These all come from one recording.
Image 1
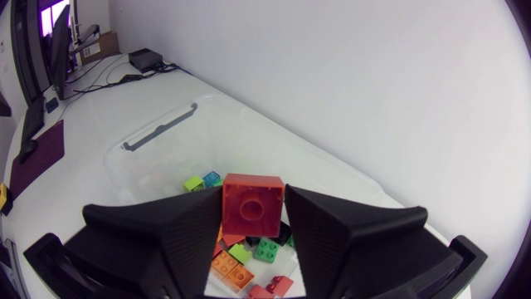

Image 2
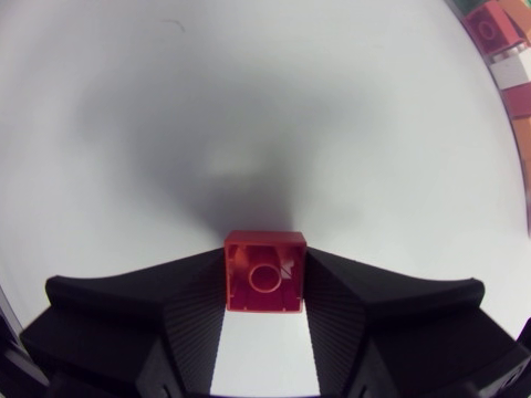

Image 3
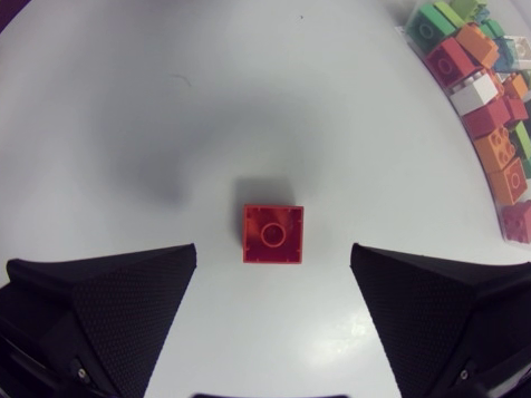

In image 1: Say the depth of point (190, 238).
68mm

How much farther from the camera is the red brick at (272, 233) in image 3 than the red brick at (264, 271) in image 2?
40mm

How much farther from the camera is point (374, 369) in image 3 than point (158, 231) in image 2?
27mm

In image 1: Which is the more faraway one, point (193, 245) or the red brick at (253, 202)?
the red brick at (253, 202)

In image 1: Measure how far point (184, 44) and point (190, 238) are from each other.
785mm

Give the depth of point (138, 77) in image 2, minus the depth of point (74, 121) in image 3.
-40mm

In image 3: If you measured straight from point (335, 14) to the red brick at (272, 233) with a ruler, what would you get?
179mm

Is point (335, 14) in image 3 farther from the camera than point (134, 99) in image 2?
yes

